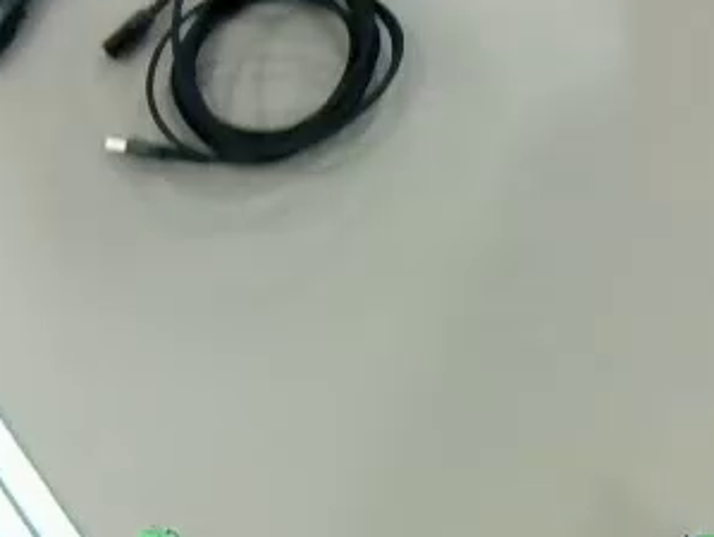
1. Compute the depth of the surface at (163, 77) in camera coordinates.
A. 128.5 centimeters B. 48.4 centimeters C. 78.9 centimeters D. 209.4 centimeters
B. 48.4 centimeters
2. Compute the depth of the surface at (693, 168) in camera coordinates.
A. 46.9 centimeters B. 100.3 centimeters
A. 46.9 centimeters
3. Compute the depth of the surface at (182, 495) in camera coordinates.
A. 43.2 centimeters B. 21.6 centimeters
A. 43.2 centimeters
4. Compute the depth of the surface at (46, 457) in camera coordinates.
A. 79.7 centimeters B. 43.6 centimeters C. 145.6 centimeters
B. 43.6 centimeters
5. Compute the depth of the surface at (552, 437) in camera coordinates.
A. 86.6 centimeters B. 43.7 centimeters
B. 43.7 centimeters
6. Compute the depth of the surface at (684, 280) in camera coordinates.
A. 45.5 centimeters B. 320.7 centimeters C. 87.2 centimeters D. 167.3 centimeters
A. 45.5 centimeters
